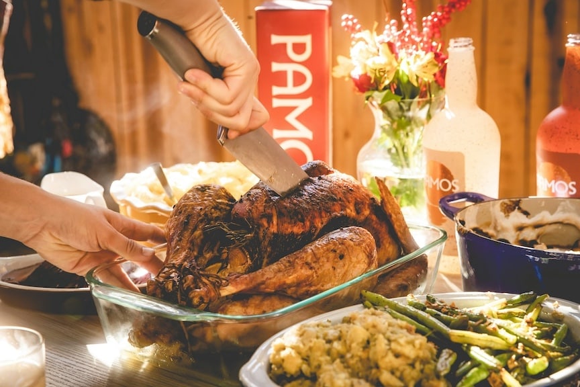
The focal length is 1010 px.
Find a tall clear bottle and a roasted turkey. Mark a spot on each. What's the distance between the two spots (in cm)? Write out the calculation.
Tall clear bottle: pixel (459, 140), depth: about 136.0 cm
Roasted turkey: pixel (279, 248), depth: about 115.2 cm
Offset in the image plane: about 27.4 cm
Depth offset = 136.0 - 115.2 = 20.8 cm
Straight-line distance = sqrt(offset in the image plane^2 + depth offset^2) = sqrt(27.4^2 + 20.8^2) = 34.4 cm
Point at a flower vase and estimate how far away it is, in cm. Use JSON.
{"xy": [399, 152], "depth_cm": 148.6}
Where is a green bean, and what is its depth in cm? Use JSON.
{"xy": [408, 312], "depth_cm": 101.3}
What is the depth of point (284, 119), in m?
1.644
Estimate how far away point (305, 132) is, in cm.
164.4
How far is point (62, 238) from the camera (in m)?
1.186
